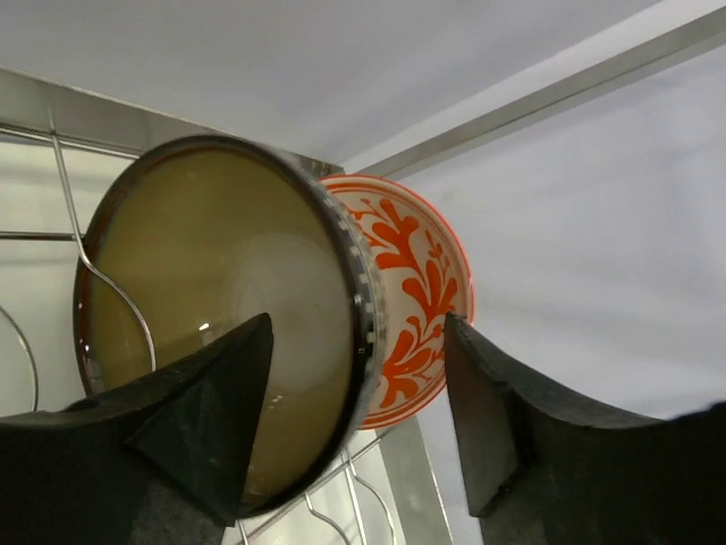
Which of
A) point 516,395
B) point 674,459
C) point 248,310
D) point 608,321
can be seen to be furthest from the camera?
point 608,321

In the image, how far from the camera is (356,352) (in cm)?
11.1

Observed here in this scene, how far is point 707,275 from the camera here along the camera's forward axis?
278mm

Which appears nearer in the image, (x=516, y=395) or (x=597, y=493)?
(x=597, y=493)

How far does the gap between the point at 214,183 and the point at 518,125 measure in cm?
16.3

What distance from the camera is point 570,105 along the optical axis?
0.720 feet

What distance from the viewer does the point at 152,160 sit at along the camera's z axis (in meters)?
0.139

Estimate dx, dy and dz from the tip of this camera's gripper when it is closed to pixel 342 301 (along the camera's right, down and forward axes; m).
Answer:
(-0.003, -0.010, -0.034)

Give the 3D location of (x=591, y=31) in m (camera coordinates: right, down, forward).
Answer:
(0.139, -0.152, 0.281)

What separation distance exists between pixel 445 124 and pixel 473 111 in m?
0.023

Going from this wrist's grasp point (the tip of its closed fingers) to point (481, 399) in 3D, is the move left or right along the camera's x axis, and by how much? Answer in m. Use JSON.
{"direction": "right", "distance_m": 0.029}

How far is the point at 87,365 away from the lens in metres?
0.151

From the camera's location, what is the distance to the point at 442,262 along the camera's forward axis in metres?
0.211

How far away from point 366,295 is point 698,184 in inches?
10.59

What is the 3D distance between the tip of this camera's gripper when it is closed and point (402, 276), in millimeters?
95

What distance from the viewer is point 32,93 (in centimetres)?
13.6

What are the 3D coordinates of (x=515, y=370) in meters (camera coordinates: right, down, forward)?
(0.032, 0.022, 0.099)

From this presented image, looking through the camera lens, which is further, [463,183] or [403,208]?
[463,183]

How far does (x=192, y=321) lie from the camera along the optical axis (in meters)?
0.159

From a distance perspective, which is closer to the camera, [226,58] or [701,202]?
[226,58]

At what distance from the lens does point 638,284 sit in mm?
297

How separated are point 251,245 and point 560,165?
24.9 centimetres

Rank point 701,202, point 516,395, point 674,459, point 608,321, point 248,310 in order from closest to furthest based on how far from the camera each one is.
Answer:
point 674,459, point 516,395, point 248,310, point 701,202, point 608,321

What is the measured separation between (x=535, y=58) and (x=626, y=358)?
0.213m

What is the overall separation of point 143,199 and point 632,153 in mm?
291

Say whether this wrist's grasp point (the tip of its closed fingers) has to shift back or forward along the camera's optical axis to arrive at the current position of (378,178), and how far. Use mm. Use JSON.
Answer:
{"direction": "forward", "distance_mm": 55}

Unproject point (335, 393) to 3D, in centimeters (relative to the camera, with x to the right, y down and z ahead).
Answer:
(-1.0, 3.2, 11.6)
